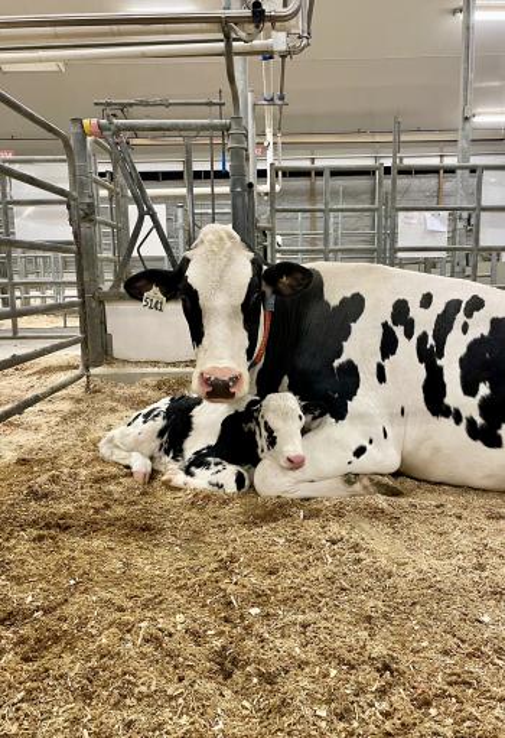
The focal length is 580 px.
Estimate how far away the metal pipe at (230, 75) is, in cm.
236.2
